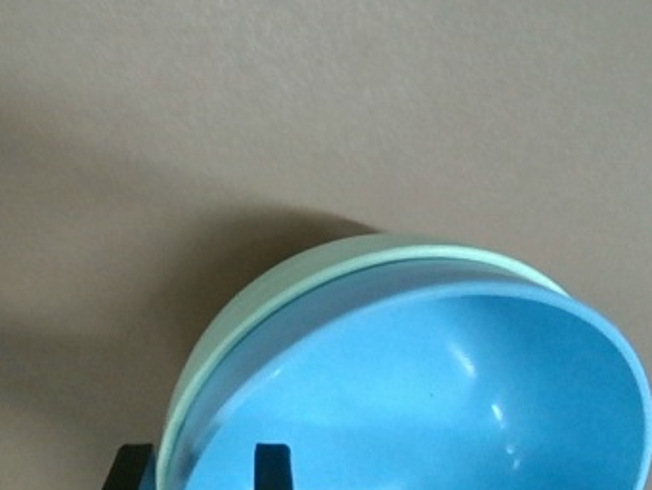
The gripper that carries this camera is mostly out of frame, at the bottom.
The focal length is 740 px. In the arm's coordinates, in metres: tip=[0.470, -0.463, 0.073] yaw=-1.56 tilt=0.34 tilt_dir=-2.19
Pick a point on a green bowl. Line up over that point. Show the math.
Green bowl: pixel (209, 389)
Where the gripper would land: (153, 338)
Gap right in the image ~ 0.005 m
Gap up in the image ~ 0.016 m, after correcting for the viewing angle (in raw pixels, the point is below the landing spot)
Image right, in the arm's axes = (cos(yaw), sin(yaw)) = (cos(-1.56), sin(-1.56)) = (0.011, -1.000)
Image up, in the arm's axes = (-sin(yaw), cos(yaw)) = (1.000, 0.011)
Move = gap right * image right + gap up * image up = 0.005 * (0.011, -1.000) + 0.016 * (1.000, 0.011) = (0.016, -0.005) m
New position = tip + move = (0.470, -0.463) + (0.016, -0.005) = (0.486, -0.468) m
Length of the move = sqrt(0.016**2 + (-0.005)**2) = 0.017 m
Lined up before the move (within 0.02 m)? 0.017 < 0.02, so yes
